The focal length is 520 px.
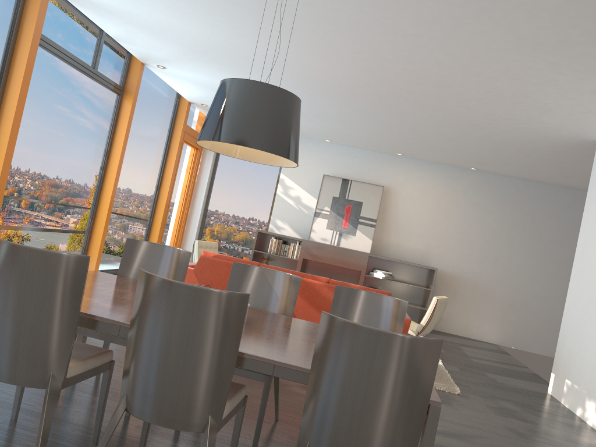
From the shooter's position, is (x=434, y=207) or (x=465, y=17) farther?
(x=434, y=207)

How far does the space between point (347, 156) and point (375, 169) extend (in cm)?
60

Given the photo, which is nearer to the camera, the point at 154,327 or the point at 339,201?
the point at 154,327

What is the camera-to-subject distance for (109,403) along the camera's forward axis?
122 inches

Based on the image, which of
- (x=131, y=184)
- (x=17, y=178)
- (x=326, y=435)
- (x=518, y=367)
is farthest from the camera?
(x=131, y=184)

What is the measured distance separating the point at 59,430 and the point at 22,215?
3.83 metres

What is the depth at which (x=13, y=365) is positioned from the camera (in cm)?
211

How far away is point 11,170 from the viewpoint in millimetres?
5466

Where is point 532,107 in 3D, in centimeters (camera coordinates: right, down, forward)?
(259, -123, 568)

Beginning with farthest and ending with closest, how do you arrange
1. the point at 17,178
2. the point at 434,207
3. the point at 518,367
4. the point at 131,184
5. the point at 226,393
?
1. the point at 434,207
2. the point at 131,184
3. the point at 518,367
4. the point at 17,178
5. the point at 226,393

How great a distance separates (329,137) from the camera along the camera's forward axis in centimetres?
971

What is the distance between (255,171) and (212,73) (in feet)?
12.0

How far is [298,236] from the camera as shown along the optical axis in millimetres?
10283

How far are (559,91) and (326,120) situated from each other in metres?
4.00

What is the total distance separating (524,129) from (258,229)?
554cm

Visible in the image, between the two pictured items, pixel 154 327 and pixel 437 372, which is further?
pixel 437 372

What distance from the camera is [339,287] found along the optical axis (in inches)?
132

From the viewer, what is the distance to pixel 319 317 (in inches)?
212

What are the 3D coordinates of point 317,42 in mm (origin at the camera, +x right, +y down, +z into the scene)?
(195, -1759, 5153)

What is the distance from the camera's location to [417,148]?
9015mm

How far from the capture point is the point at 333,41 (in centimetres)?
503

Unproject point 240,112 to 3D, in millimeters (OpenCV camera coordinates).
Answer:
(-287, -527, 2559)

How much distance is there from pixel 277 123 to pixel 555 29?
259 cm
